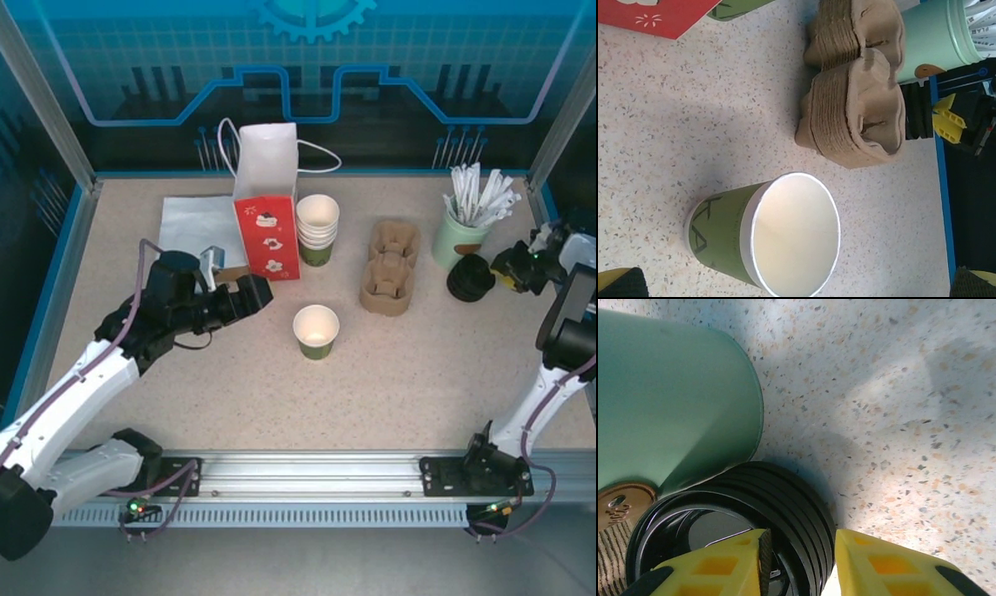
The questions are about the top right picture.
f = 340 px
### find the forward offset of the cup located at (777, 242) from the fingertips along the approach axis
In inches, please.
6.3 inches

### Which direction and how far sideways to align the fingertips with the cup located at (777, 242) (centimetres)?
1.8 centimetres left

